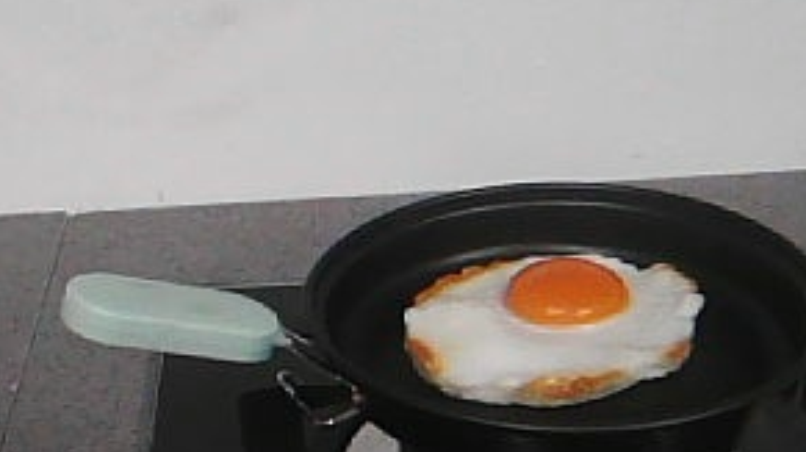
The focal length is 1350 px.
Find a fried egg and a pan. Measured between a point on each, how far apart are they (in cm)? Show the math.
Fried egg: at (541, 331), depth ≈ 44.5 cm
Pan: at (763, 334), depth ≈ 44.7 cm
Gap in the image plane ≈ 7.3 cm
Depth gap = 44.7 − 44.5 = 0.2 cm
Total distance = √(gap in the image plane² + depth gap²) = √(7.3² + 0.2²) = 7.3 cm
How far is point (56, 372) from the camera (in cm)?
58.5
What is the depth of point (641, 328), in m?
0.443
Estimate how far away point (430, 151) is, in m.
0.722
